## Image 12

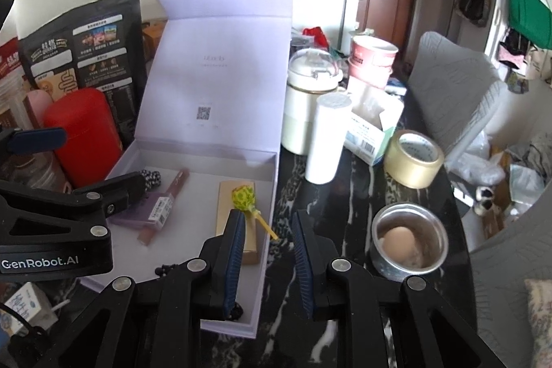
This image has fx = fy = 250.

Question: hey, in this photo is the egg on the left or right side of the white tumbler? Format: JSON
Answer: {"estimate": "right"}

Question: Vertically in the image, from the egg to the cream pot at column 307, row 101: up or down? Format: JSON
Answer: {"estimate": "up"}

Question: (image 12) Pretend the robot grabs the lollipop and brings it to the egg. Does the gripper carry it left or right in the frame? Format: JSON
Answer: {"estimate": "right"}

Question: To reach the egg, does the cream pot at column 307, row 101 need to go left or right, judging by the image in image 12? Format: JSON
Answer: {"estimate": "right"}

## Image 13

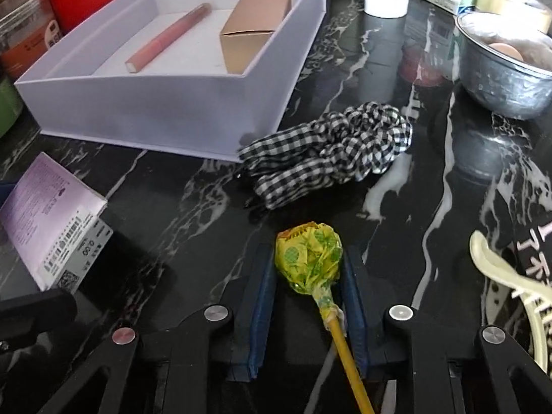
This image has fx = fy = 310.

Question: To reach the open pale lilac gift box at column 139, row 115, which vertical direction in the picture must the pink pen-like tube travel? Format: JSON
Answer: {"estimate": "down"}

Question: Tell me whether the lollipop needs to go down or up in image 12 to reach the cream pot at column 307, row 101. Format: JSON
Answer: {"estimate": "up"}

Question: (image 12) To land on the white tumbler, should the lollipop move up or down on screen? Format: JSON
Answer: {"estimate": "up"}

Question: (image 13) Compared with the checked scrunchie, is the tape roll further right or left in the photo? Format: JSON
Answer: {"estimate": "right"}

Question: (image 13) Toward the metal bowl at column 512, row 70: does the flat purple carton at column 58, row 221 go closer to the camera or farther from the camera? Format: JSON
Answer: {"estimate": "farther"}

